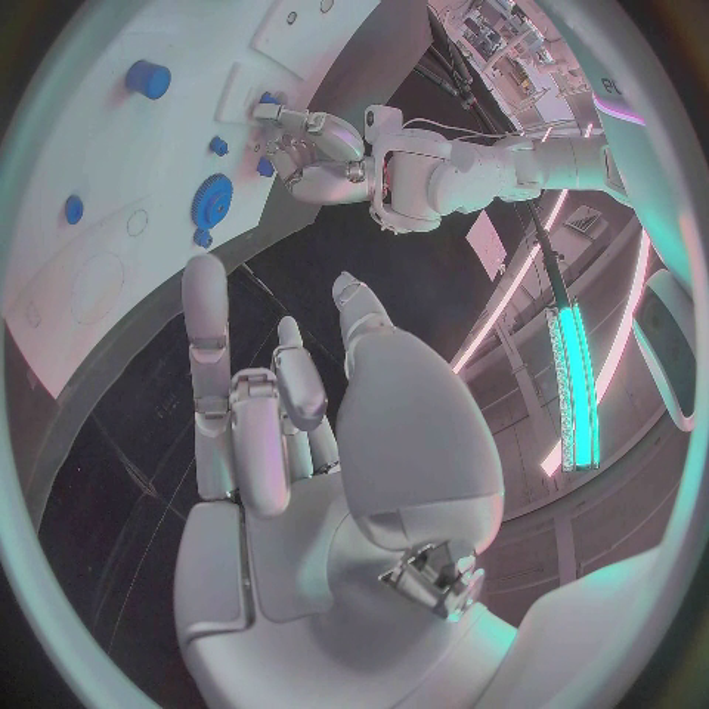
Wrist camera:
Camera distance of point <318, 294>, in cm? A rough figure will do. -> Around 101 centimeters
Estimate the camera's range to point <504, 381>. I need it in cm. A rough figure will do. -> Around 242 centimeters
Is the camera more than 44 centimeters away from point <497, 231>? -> Yes
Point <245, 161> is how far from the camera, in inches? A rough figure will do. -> Around 8 inches
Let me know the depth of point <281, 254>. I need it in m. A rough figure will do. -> Around 0.92 meters
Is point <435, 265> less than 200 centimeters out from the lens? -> Yes
